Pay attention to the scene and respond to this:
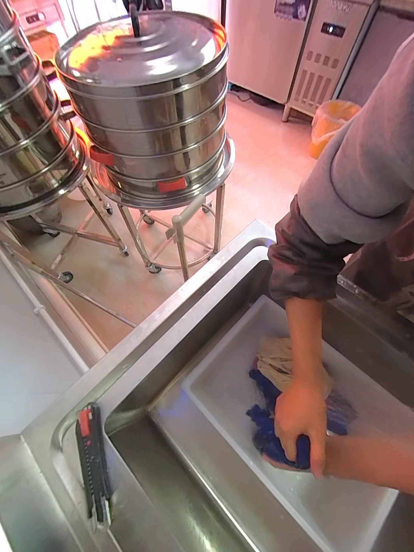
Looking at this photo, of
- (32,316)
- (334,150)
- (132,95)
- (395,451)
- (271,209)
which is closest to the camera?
(334,150)

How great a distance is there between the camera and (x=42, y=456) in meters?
0.305

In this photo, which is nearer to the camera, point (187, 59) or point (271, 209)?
point (187, 59)

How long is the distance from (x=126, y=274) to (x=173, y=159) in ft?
2.644

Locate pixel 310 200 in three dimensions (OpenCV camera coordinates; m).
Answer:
(0.120, -0.087, 0.260)

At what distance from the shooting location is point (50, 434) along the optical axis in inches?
12.73

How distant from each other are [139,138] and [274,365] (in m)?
0.698

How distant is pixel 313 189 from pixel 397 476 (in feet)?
1.252

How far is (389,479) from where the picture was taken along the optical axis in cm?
29.4

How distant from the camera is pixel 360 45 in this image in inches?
50.04

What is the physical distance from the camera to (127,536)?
273 mm

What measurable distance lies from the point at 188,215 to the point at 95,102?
35.8 cm

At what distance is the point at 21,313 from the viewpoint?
81.3 centimetres

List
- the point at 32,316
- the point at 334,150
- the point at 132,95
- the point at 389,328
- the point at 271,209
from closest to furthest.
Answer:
1. the point at 334,150
2. the point at 389,328
3. the point at 132,95
4. the point at 32,316
5. the point at 271,209

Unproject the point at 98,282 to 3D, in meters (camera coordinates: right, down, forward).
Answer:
(-0.636, 0.040, 1.285)

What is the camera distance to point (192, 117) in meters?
0.580

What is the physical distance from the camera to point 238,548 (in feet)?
1.321

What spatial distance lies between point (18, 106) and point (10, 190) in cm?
26.3

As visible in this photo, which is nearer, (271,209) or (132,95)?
(132,95)

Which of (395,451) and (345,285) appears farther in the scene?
(345,285)

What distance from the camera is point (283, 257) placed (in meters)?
0.329

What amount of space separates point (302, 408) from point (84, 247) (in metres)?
1.511

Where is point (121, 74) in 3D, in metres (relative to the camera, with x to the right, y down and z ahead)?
(-0.225, -0.526, 0.582)
